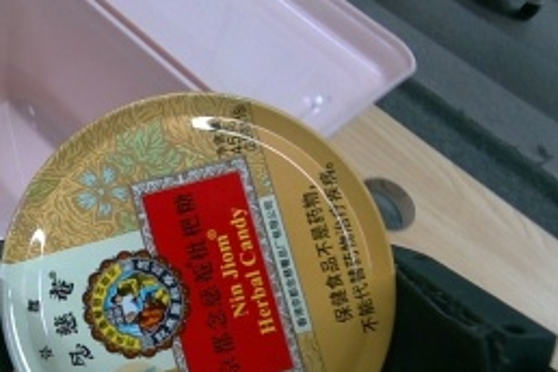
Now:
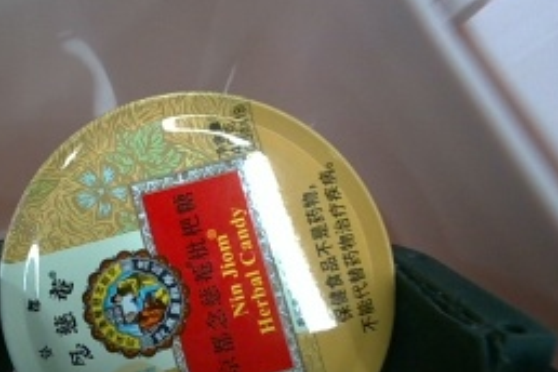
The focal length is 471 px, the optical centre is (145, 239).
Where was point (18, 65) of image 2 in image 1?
out of view
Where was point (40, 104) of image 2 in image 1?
out of view
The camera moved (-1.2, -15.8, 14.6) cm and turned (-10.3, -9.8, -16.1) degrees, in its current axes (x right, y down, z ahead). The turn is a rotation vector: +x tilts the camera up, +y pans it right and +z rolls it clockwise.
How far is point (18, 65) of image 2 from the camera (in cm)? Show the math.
Same point in image 1: out of view, so can't triangulate
Depth ≈ 10.9 cm
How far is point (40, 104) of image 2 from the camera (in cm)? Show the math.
Same point in image 1: out of view, so can't triangulate
Depth ≈ 12.7 cm
